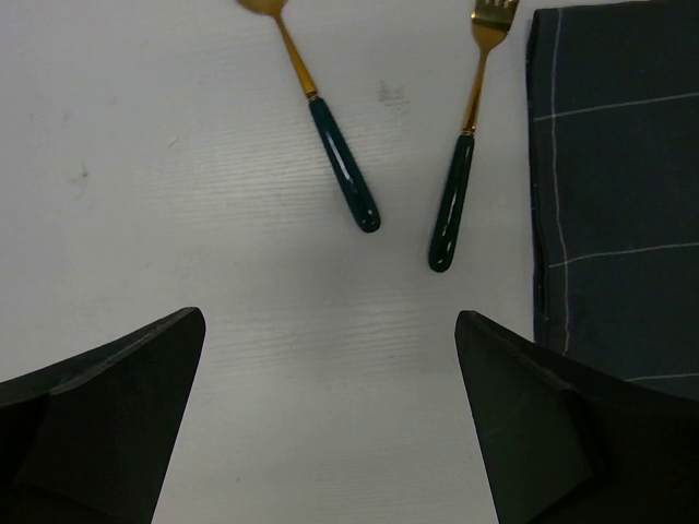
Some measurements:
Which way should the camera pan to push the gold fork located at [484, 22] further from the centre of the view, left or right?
left

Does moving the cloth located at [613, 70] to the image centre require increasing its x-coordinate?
no

